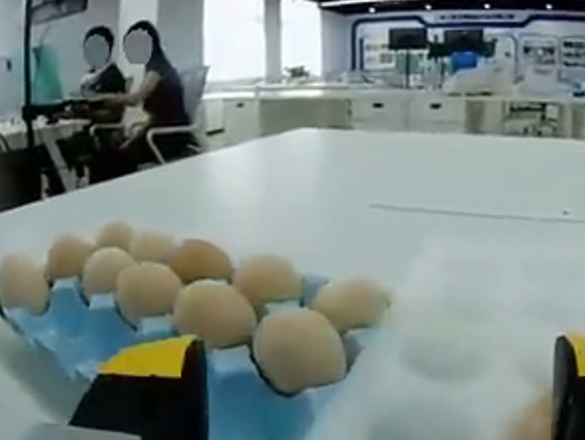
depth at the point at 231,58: 559 cm
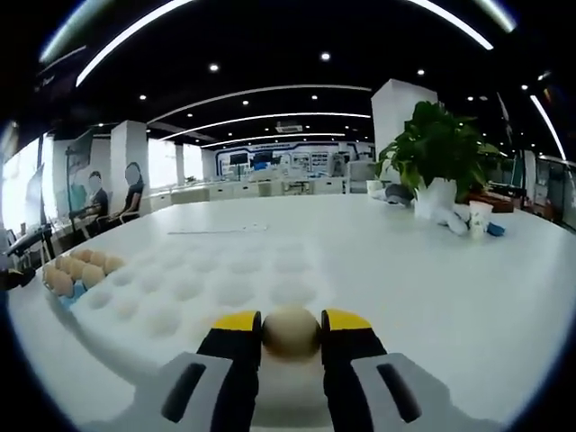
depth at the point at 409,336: 12 cm
